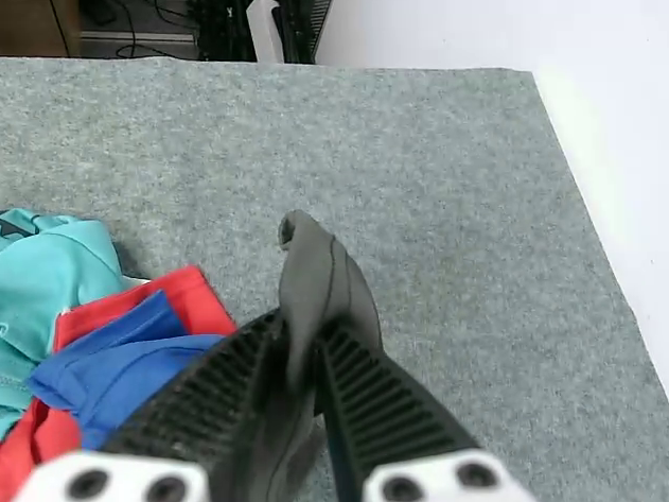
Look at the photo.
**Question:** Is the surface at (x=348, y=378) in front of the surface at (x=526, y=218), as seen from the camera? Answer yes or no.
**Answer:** Yes

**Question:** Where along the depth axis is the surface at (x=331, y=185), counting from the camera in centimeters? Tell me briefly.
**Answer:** Maybe 42.9 cm.

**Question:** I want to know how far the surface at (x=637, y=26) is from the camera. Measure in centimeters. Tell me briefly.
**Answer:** I'd say 41.8 cm.

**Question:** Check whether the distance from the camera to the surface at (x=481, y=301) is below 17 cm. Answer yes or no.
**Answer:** No

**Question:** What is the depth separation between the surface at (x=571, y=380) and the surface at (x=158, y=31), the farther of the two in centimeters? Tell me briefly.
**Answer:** About 87.6 cm.

